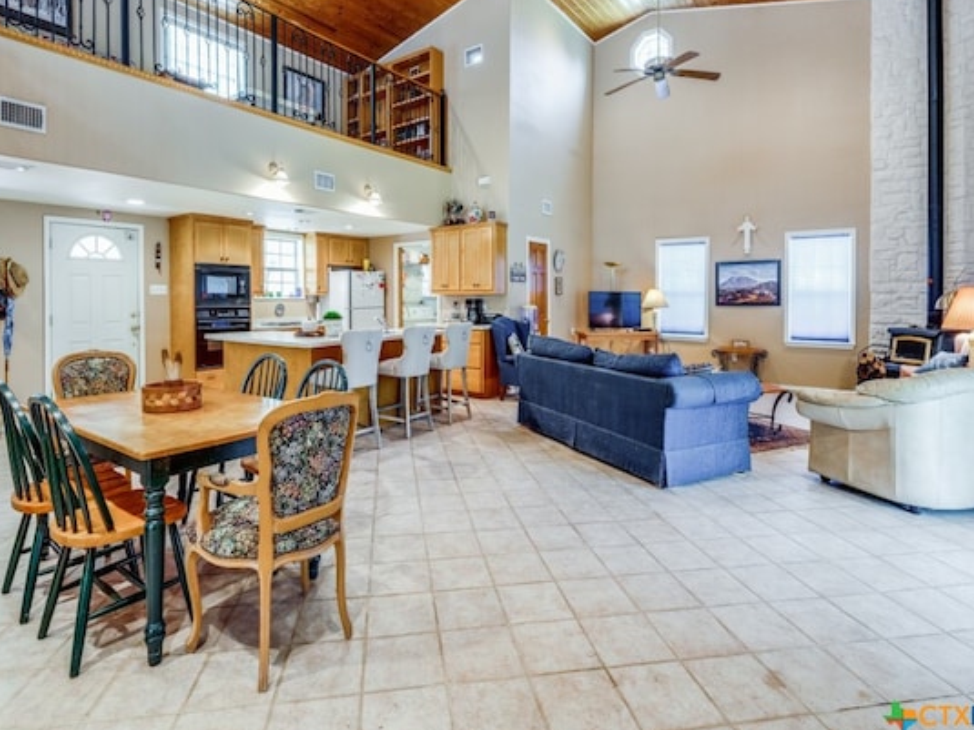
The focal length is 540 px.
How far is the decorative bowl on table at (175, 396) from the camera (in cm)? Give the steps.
Edge pixels: (141, 397), (202, 395)
Physical size ~ 28.5 cm
Size in the image = sqrt((202 - 141)**2 + (397 - 395)**2) = 61 px
Depth = focal length * physical size / size in the image = 540 * 28.5 / 61 = 252.3 cm
